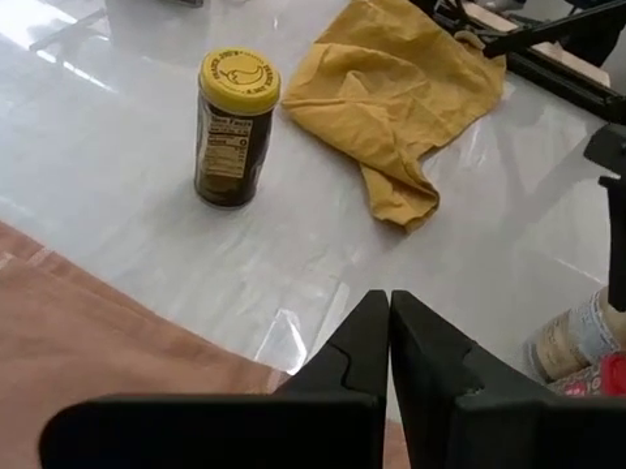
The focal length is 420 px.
Q1. Please identify which of the spot at x=35, y=106 and the spot at x=8, y=344 is nearest the camera. Answer in a sentence.
A1. Of the spot at x=35, y=106 and the spot at x=8, y=344, the shallower in depth is the spot at x=8, y=344.

Q2. Estimate the distance that separates the spot at x=86, y=80 and the spot at x=470, y=315. Give it in inches. No need to be exact. Answer in a sentence.
A2. In the real scene, the spot at x=86, y=80 and the spot at x=470, y=315 are separated by 15 inches, point to point.

Q3. Estimate the camera's range to the spot at x=86, y=80. Give it in inches. No need to be exact. Answer in a sentence.
A3. The estimated depth of the spot at x=86, y=80 from the camera is 15 inches.

Q4. Verify: the spot at x=115, y=388 has smaller depth from the camera than the spot at x=321, y=20.
A4. yes

Q5. Need depth of the spot at x=470, y=315 from the camera. Give it in inches. No need to be exact. Answer in a sentence.
A5. The camera is separated from the spot at x=470, y=315 by 13 inches.

Q6. So how far away from us is the spot at x=168, y=233 in this picture? Give it in inches. No need to be exact. Answer in a sentence.
A6. As far as I can tell, the spot at x=168, y=233 is 12 inches from the camera.

Q7. Not the pixel distance, the real one: how far is the spot at x=8, y=344 from the spot at x=168, y=233? Give it in inches. No need to be exact. Answer in a sentence.
A7. Taking depth into account, the spot at x=8, y=344 and the spot at x=168, y=233 are 4 inches apart.

Q8. Let me check the distance from the spot at x=115, y=388 to the spot at x=35, y=106. Give it in inches. No need to be exact. Answer in a sentence.
A8. In the real scene, the spot at x=115, y=388 and the spot at x=35, y=106 are separated by 9 inches, point to point.

